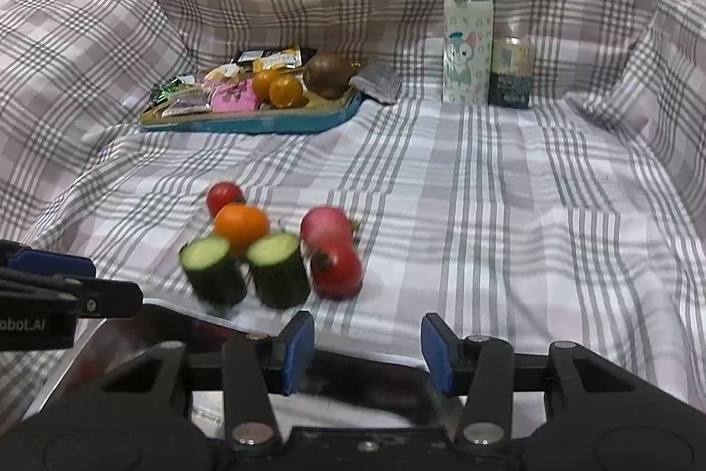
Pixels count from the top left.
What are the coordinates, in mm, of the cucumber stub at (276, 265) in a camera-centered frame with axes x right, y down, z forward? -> [-55, 22, 225]
